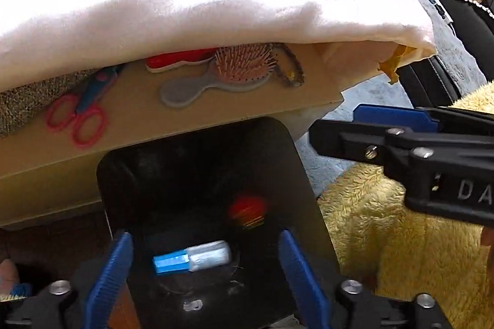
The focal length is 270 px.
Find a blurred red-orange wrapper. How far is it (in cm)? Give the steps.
Position in the image: (247, 211)
Opposite edges: (246, 226), (248, 195)
Size in pixels = sqrt((248 - 246)^2 + (226 - 195)^2) = 31 px
True size: about 2.8 cm
Distance = focal length * true size / size in pixels = 270 * 2.8 / 31 = 24.4 cm
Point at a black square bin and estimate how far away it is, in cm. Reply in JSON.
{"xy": [128, 180], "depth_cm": 22.6}
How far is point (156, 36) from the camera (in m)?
0.105
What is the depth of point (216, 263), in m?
0.216
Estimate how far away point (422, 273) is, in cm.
16.9
